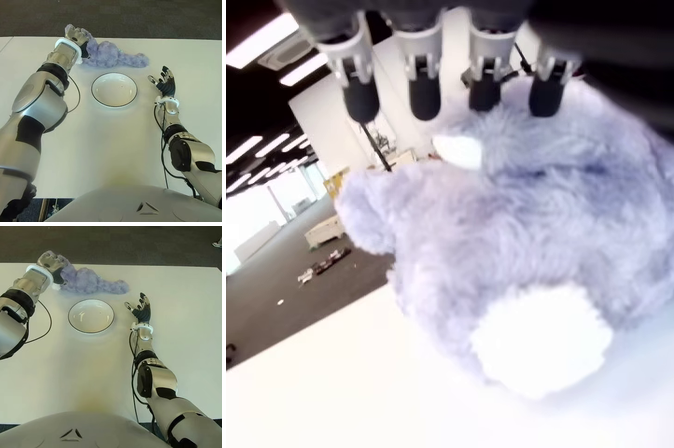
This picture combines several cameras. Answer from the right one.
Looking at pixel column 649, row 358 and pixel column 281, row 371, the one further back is pixel column 281, row 371.
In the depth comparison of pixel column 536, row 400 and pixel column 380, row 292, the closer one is pixel column 536, row 400.
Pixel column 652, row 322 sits 17.4 centimetres from the camera.
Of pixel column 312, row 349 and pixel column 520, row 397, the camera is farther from pixel column 312, row 349.
